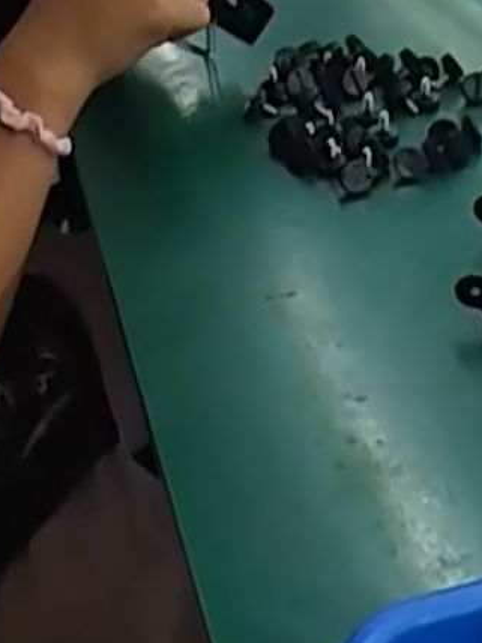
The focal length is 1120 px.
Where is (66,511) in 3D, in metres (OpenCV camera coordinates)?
(-0.107, 0.116, 0.689)

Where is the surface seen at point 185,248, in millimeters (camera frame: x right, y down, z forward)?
(-26, -34, 519)

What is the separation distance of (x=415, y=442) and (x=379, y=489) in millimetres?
28

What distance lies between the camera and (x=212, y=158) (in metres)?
0.61

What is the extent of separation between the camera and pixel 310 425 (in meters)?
0.43

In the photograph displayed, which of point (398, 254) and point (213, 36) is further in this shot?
point (213, 36)

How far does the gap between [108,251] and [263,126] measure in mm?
169

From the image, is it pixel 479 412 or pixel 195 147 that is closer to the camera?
pixel 479 412

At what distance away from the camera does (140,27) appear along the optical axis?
21.39 inches

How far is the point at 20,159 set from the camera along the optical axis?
0.55 meters

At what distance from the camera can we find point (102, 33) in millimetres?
538

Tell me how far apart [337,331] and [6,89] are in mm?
212

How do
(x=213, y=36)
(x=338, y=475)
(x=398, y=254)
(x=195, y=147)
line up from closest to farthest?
(x=338, y=475) → (x=398, y=254) → (x=195, y=147) → (x=213, y=36)

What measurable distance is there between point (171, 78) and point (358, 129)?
0.468 feet

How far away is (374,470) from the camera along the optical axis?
42.0 centimetres

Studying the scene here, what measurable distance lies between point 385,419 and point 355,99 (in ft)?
0.82

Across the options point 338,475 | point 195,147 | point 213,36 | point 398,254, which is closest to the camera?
point 338,475

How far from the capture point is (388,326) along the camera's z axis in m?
0.49

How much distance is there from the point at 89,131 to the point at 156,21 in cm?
6.9

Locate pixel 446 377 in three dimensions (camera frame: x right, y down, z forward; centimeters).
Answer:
(8.3, 2.2, 46.9)

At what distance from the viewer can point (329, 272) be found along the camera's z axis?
1.672 ft

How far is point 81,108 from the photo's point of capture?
22.41 inches

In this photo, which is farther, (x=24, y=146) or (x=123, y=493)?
(x=123, y=493)
